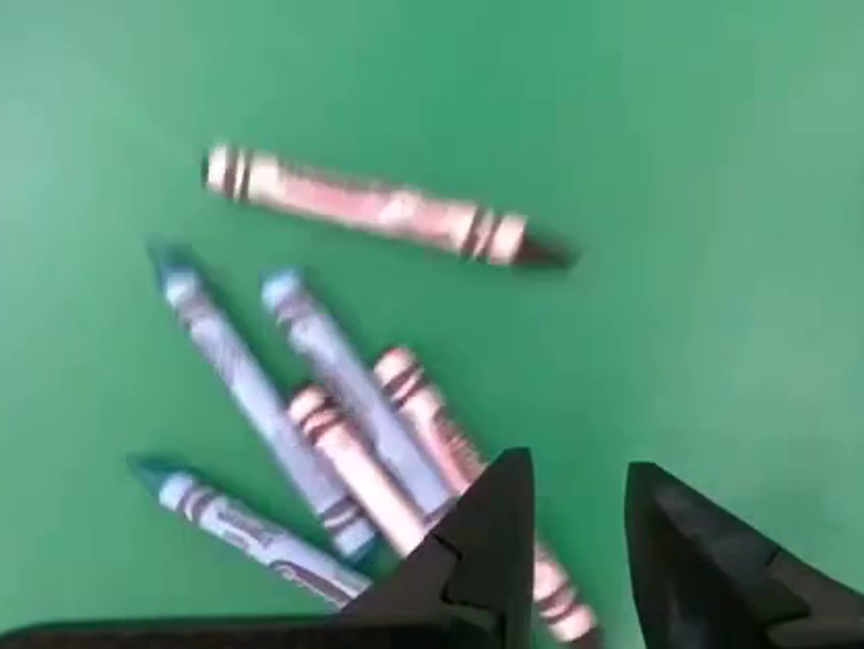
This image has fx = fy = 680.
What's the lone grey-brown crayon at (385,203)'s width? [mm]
approximately 13mm

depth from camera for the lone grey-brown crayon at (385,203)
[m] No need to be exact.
approximately 0.16m

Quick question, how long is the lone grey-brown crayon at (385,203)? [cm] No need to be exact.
approximately 9cm

